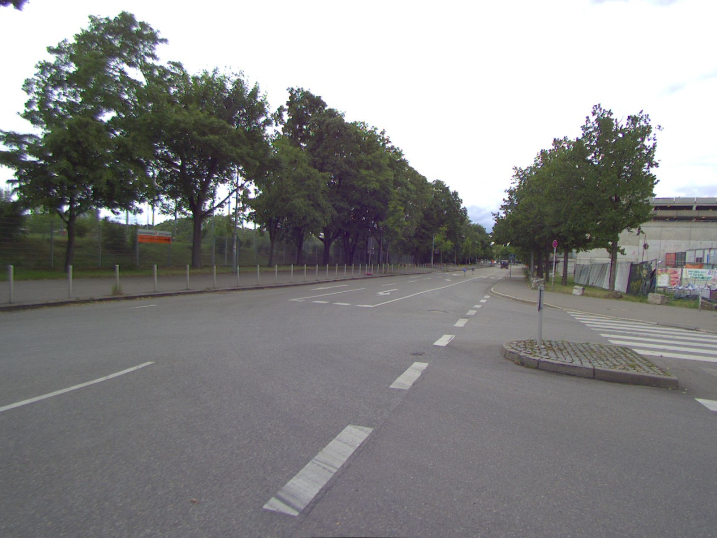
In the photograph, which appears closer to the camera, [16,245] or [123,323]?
[123,323]

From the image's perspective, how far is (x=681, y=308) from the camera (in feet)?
54.6

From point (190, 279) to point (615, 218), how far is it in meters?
22.6

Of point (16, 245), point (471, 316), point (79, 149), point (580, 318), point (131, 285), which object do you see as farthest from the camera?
point (16, 245)

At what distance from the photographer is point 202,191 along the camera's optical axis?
2696 centimetres

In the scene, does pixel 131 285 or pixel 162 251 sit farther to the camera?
pixel 162 251

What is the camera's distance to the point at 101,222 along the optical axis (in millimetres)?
25827

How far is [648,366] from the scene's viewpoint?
6.42 metres

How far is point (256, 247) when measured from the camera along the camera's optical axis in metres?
41.4

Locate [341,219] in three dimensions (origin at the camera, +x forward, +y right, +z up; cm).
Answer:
(4753, -180, 514)

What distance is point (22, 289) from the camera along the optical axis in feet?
44.2

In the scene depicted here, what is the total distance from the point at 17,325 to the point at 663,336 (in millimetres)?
14244

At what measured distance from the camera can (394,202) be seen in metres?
44.8

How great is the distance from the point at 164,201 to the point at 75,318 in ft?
59.2

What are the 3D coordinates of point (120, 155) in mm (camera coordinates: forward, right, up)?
(19987, -10787, 4949)

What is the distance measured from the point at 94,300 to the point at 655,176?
26.1 metres

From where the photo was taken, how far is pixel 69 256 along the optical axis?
19794mm

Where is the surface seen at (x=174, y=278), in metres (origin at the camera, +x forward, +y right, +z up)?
(20.29, -8.47, -0.41)

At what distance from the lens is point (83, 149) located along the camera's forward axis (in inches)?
747

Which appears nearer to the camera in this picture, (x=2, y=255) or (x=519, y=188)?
(x=2, y=255)

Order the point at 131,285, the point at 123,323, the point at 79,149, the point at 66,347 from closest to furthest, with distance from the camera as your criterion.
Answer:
the point at 66,347, the point at 123,323, the point at 131,285, the point at 79,149

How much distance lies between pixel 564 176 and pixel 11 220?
95.9 feet

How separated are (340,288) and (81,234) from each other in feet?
56.6
